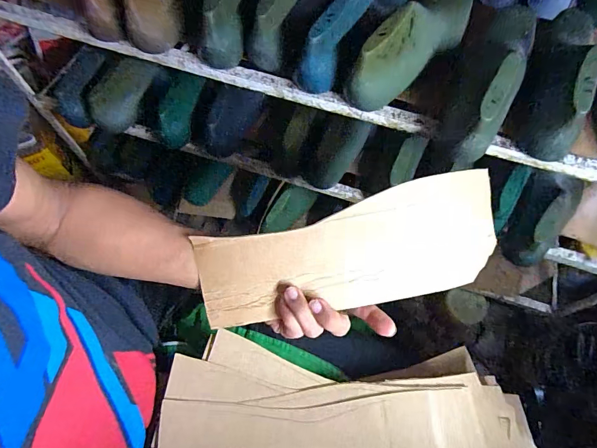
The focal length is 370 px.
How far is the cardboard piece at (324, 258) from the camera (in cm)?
37.7
